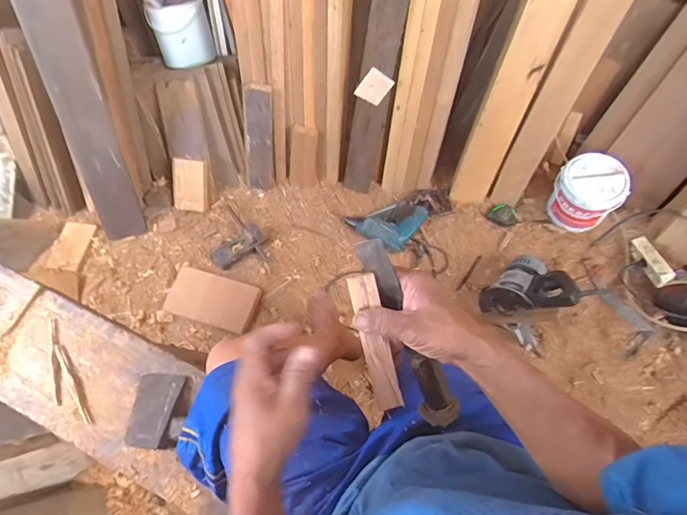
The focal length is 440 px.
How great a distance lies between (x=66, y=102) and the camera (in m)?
1.154

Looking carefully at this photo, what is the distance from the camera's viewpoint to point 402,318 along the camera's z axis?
440mm

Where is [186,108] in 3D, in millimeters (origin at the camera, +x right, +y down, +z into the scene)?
(-489, -463, 1381)

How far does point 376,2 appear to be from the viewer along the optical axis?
103.8 cm

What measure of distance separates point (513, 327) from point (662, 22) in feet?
2.725

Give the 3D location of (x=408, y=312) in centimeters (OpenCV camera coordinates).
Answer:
(6.5, 5.6, 44.7)

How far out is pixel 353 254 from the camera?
143.3 cm

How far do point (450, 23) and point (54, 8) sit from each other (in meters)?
0.914

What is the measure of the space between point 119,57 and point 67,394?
946mm

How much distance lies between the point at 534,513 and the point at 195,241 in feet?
4.319

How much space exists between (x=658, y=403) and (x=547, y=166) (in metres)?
0.795

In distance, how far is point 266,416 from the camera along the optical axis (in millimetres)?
409

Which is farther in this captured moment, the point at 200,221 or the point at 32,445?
the point at 200,221

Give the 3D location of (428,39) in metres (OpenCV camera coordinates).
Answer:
(0.208, -0.534, 1.076)

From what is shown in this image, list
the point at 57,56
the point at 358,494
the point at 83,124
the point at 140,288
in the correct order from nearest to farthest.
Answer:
the point at 358,494 < the point at 57,56 < the point at 83,124 < the point at 140,288

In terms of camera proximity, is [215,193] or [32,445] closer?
[32,445]

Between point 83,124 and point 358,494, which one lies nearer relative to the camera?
point 358,494

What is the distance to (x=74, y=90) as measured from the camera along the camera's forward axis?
1.131 meters

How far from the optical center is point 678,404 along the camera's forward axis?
124.8 cm

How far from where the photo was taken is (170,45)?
1400 millimetres

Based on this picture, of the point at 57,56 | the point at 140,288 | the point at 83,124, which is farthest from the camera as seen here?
the point at 140,288

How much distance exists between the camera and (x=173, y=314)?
1.371 m

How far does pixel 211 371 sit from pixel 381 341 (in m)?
0.303
